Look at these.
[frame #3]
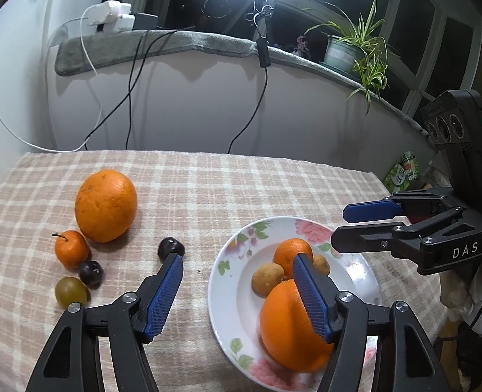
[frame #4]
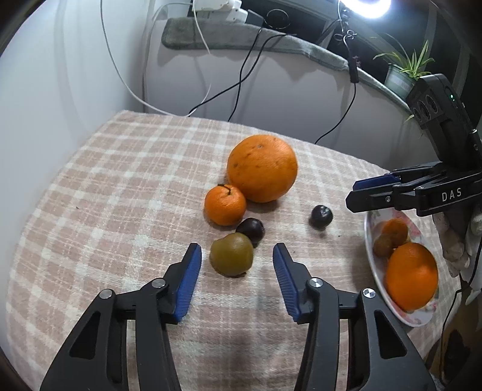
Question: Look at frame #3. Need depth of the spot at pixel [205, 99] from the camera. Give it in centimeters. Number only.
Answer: 40.6

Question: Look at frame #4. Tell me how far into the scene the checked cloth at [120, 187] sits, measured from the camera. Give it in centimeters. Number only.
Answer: 16.9

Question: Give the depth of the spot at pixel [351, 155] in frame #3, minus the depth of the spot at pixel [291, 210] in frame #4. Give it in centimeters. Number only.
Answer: 42.2

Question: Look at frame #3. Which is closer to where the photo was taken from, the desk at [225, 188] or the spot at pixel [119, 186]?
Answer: spot at pixel [119, 186]

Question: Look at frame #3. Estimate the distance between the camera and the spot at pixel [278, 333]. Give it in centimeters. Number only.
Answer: 10.8

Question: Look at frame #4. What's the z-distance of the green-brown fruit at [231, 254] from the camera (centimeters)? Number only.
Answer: 12.6

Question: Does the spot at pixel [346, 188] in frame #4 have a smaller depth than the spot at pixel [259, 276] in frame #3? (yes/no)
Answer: No

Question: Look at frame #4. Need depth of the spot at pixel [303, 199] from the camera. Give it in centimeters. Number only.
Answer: 21.5

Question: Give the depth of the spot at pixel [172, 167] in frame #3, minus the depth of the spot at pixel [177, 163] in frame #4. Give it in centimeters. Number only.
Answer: 7.8

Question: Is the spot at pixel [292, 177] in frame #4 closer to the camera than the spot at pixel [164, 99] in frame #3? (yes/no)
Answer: Yes

